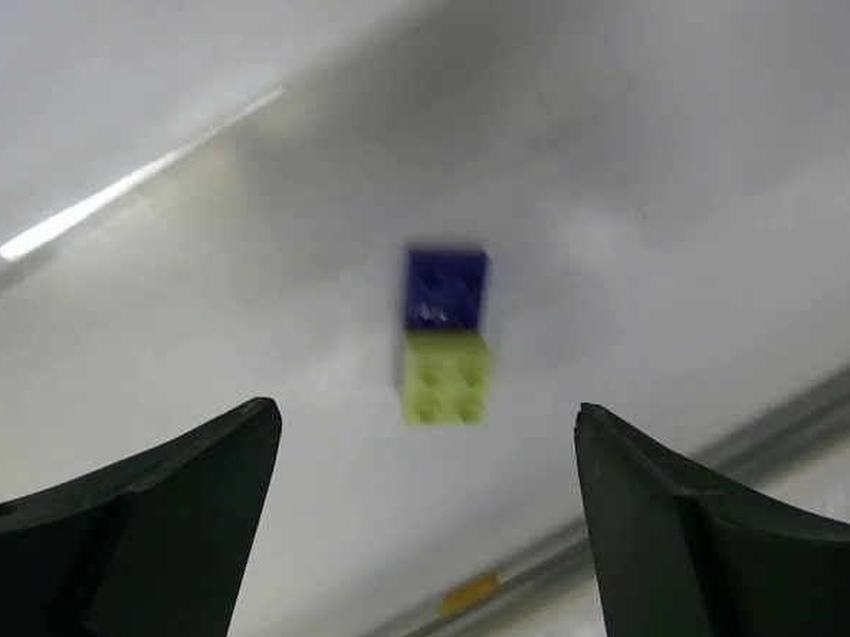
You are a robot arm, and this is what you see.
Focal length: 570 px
The left/right displacement of the purple lego seen at (445, 283) relative to the tool tip is 6 mm to the right.
The distance from the fingertips to the lime green lego seen at (448, 365) is 64 mm.
Centering the tool tip on the metal rail calls for a sideways translation of 212 mm to the right.
Counting only the direction the gripper points, the purple lego seen at (445, 283) is ahead of the jaw tips by 76 mm.
The gripper's remaining advance to be level with the metal rail is 84 mm.
